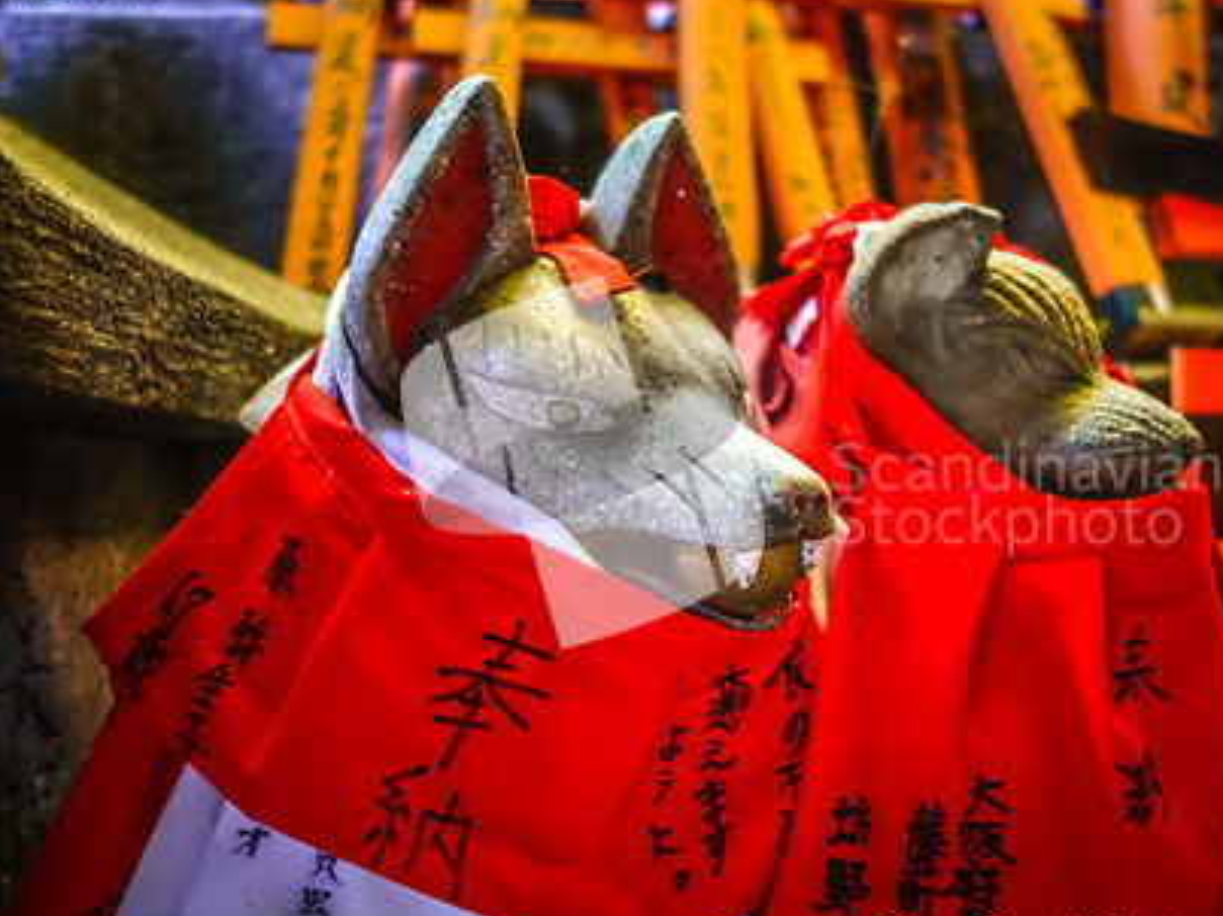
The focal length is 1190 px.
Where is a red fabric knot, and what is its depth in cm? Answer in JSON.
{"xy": [572, 244], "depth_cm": 54.8}
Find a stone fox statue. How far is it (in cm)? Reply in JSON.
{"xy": [960, 350], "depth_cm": 62.0}
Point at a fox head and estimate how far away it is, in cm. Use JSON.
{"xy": [584, 359], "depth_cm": 49.6}
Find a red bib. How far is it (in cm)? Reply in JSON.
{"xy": [1021, 711], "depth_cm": 63.3}
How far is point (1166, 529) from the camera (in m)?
0.631
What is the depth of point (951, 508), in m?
0.622
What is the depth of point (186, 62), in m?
1.005
